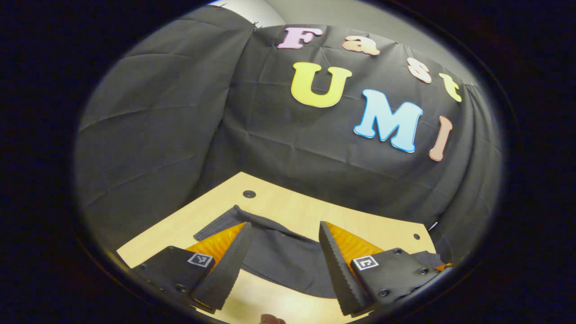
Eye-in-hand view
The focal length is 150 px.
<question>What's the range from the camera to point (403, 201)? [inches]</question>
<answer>approximately 26.3 inches</answer>
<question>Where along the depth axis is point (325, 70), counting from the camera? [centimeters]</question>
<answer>approximately 69.9 centimeters</answer>
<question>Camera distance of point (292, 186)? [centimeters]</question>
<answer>approximately 96.8 centimeters</answer>
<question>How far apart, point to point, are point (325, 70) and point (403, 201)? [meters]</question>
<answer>approximately 1.068 meters</answer>
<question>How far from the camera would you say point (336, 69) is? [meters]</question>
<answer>approximately 0.670 meters</answer>
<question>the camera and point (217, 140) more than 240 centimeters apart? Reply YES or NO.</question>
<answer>NO</answer>
